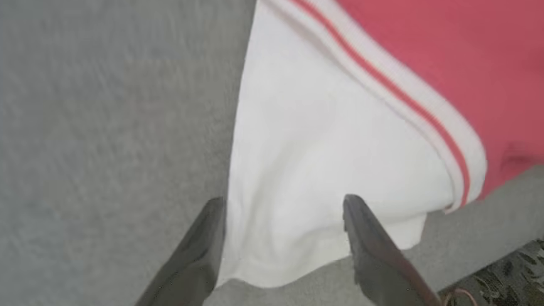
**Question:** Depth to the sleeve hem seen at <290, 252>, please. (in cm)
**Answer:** Close to 14 cm.

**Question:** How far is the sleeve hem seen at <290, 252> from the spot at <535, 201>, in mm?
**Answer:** roughly 183 mm

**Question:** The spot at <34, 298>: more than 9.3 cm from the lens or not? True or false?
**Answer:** True

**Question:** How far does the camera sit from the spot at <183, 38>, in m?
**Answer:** 0.12 m.

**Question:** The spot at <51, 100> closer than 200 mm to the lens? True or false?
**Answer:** True

